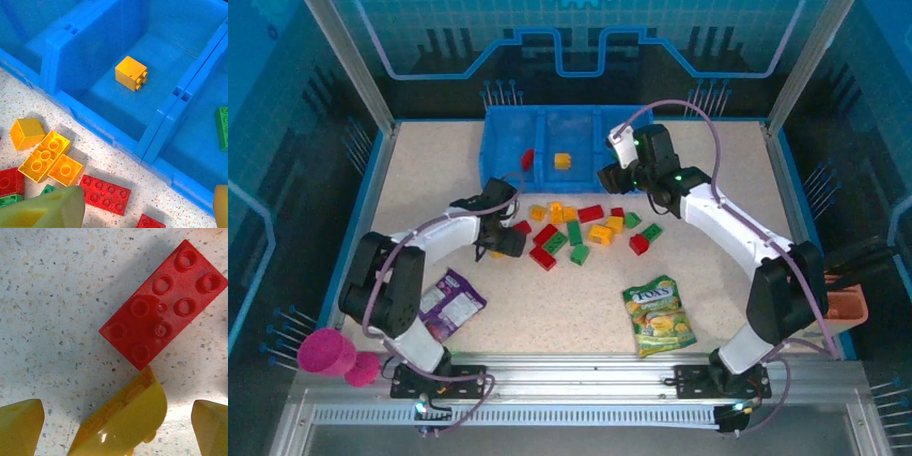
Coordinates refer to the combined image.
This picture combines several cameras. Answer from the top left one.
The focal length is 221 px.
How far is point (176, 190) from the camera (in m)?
0.27
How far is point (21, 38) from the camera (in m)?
0.37
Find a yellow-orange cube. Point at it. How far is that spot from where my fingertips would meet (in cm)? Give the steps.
Where the fingertips would meet: at (148, 196), depth ~ 9.3 cm
Yellow-orange cube: at (131, 73), depth ~ 33.1 cm
Ahead = object depth - fingertip depth = 33.1 - 9.3 = 23.8 cm
Right of the fingertips ~ -2.3 cm
Down from the fingertips ~ -9.8 cm
Straight-line distance = sqrt(ahead**2 + right**2 + down**2) = sqrt(23.8**2 + (-2.3)**2 + (-9.8)**2) = 25.8 cm
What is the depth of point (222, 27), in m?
0.28
